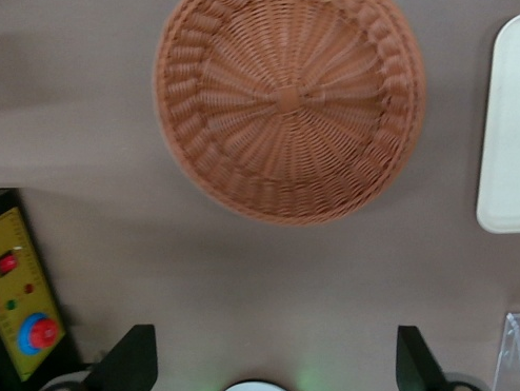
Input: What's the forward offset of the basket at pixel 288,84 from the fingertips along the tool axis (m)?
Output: Approx. 0.338 m.
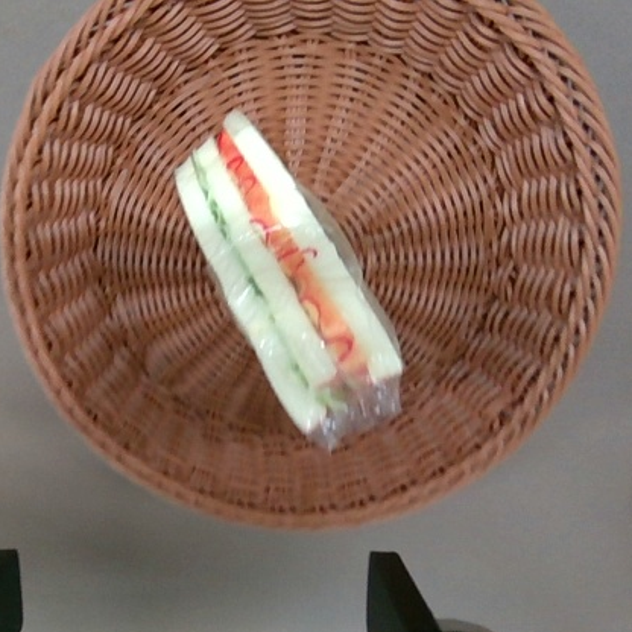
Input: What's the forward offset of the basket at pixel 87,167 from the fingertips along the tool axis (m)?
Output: Approx. 0.159 m.
